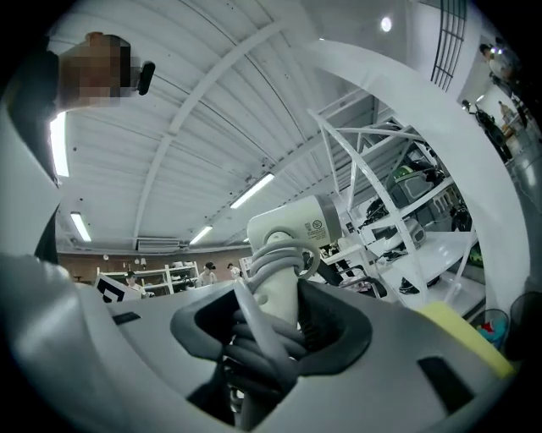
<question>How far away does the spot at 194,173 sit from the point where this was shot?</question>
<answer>Roughly 6.7 feet</answer>
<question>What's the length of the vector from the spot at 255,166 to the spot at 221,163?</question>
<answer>Roughly 2.3 feet</answer>
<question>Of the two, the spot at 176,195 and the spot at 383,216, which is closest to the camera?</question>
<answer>The spot at 383,216</answer>
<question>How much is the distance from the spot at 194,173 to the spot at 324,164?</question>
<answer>Roughly 10.4 feet</answer>
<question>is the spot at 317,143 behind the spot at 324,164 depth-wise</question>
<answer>No</answer>
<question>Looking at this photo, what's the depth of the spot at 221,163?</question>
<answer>Roughly 6.9 feet</answer>
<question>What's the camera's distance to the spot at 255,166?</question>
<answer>Roughly 8.2 feet</answer>
